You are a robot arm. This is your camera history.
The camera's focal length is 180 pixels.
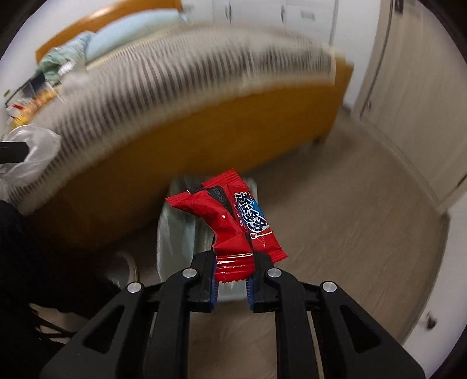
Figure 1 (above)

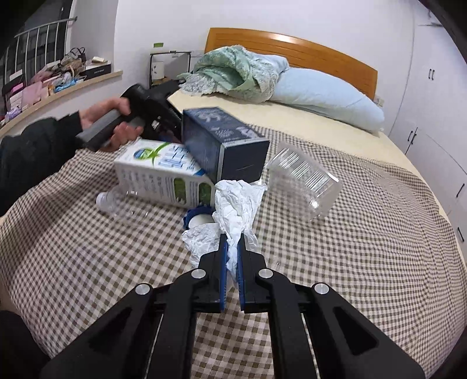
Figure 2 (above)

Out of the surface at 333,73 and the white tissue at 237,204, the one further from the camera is the surface at 333,73.
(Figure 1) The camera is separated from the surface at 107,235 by 44.0cm.
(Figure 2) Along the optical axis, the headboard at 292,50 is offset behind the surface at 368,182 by 76.2cm.
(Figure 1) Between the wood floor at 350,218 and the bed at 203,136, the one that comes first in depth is the bed.
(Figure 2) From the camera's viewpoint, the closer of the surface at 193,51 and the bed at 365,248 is the bed at 365,248.
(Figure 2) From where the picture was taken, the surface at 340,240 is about 26.8cm away.
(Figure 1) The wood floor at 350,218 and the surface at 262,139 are 44.0cm apart.
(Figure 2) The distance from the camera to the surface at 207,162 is 21.9cm.
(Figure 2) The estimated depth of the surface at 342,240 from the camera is 26.8cm.
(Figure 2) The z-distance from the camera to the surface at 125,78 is 118.1cm.
